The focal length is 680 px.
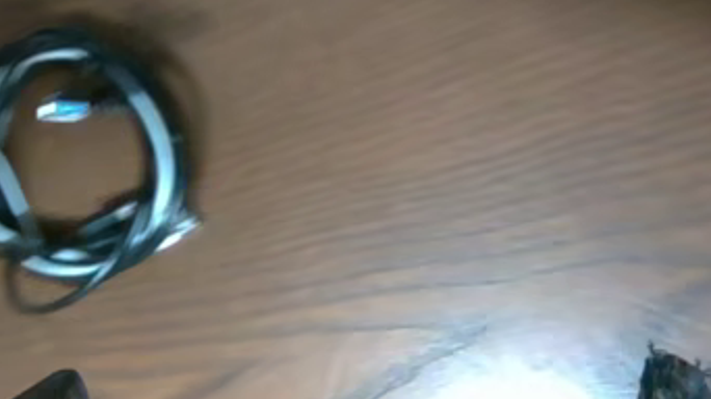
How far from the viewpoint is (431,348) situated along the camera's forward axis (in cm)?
26.9

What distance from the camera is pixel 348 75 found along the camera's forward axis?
0.894ft

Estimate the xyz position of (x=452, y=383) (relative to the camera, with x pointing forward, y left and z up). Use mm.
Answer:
(267, -38, -73)

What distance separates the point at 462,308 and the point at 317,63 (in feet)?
0.38

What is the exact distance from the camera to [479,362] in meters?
0.26

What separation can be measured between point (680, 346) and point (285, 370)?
0.513 ft

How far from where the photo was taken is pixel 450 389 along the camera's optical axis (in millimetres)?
268

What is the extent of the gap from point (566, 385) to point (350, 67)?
0.15m

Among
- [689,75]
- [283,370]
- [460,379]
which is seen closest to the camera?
[689,75]

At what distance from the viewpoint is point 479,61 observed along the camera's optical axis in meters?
0.25

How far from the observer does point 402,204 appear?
0.882 ft

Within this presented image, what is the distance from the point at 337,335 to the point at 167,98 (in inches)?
5.07

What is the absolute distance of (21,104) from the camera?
0.33m

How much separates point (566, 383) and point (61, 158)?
0.821 feet

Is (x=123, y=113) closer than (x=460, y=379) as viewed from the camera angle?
No

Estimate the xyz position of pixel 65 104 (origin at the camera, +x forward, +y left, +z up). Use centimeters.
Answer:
(31.7, 13.7, 4.5)

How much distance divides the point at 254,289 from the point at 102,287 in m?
0.08

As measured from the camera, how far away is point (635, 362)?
243 millimetres

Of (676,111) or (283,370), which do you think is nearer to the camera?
(676,111)

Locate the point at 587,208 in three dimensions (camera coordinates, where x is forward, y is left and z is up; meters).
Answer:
(0.245, -0.084, -0.003)

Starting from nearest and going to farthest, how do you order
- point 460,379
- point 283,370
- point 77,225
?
point 460,379 < point 283,370 < point 77,225

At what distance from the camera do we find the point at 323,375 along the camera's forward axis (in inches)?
11.27

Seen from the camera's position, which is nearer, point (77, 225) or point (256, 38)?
point (256, 38)
